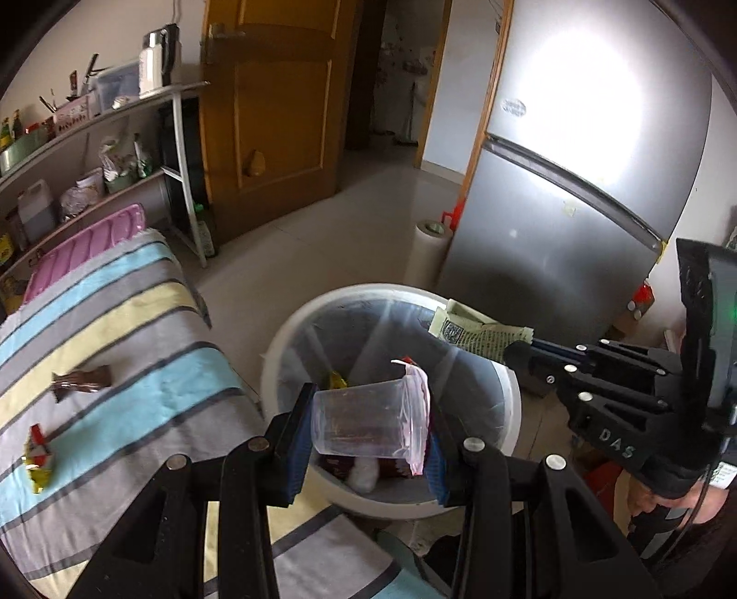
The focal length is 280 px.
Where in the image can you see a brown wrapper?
(81, 383)

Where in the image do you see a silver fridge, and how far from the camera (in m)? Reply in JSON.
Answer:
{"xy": [576, 194], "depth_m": 0.422}

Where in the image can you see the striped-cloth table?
[115,332]

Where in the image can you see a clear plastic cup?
(364,422)

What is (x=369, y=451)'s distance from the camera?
0.11 m

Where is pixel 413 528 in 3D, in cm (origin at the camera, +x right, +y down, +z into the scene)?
(10.7, 46.0, 48.6)

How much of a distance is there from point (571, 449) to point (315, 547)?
910mm

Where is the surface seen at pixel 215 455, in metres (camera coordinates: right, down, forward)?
(-0.091, 0.085, 0.142)

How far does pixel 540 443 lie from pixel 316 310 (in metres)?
0.78

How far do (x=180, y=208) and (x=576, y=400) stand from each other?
1.35 metres

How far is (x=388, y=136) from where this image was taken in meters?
2.68

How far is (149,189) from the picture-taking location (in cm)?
87.7

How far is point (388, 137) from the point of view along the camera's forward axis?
268.7 cm

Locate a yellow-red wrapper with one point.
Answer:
[37,456]

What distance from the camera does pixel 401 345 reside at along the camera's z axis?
360mm

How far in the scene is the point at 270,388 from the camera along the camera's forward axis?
0.725 ft

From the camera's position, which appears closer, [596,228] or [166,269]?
[166,269]

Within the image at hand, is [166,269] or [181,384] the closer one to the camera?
[181,384]

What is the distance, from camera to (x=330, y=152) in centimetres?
133.7

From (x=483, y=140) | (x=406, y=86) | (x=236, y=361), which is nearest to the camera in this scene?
(x=483, y=140)

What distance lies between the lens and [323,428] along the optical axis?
121mm

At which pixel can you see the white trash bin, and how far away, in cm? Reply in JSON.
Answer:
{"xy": [277, 350], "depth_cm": 24.6}

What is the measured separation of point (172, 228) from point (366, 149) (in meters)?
2.15
